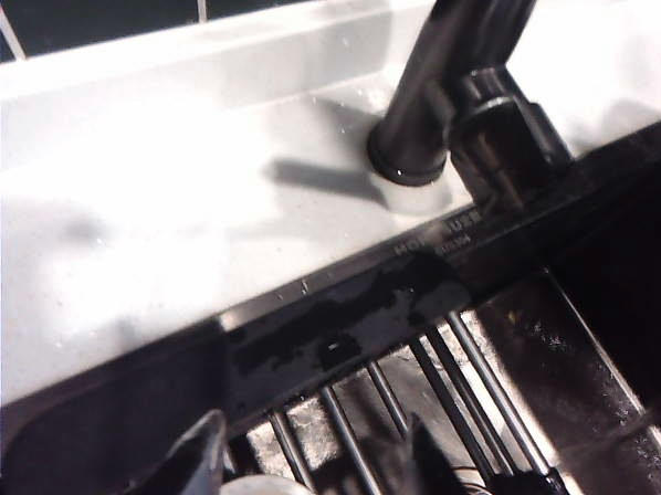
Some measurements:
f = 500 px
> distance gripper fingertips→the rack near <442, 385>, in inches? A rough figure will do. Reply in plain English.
The rack near <442, 385> sits 9 inches from the gripper's fingertips.
